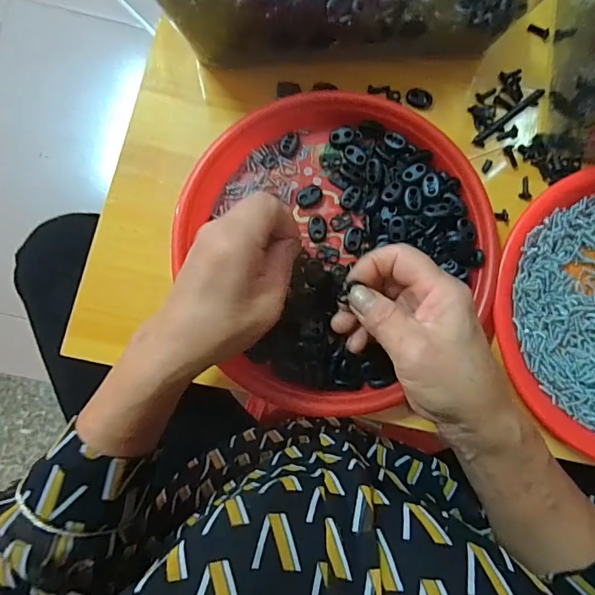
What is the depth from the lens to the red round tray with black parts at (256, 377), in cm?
34.4
